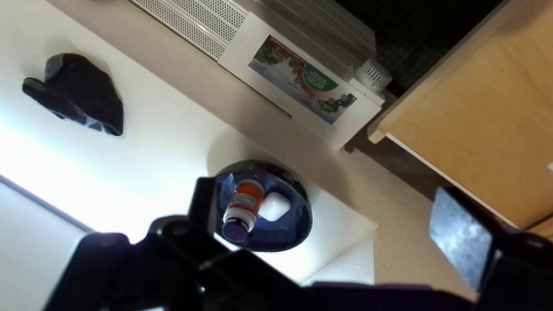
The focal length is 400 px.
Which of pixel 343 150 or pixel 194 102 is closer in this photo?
pixel 194 102

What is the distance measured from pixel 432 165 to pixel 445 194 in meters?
0.527

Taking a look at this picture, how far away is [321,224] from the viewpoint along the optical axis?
2.340 ft

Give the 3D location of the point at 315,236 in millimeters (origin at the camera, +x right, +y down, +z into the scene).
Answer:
(69, 147, 734)

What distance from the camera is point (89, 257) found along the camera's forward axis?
0.097 metres

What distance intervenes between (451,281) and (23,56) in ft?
2.679

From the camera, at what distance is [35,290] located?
785mm

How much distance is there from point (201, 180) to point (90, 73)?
548mm

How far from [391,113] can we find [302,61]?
0.692 feet

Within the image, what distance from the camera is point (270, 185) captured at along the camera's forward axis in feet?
2.236

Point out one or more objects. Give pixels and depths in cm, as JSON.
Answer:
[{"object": "container", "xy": [246, 197], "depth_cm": 65.1}]

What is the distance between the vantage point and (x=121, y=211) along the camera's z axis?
0.831m

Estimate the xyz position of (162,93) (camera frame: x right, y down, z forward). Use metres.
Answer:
(-0.183, -0.100, 0.637)

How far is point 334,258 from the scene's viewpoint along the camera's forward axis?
75.0 cm

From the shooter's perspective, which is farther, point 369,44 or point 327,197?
point 369,44

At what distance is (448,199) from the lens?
0.504ft

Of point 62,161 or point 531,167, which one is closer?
point 531,167

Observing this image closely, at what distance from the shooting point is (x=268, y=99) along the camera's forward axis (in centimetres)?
79.3
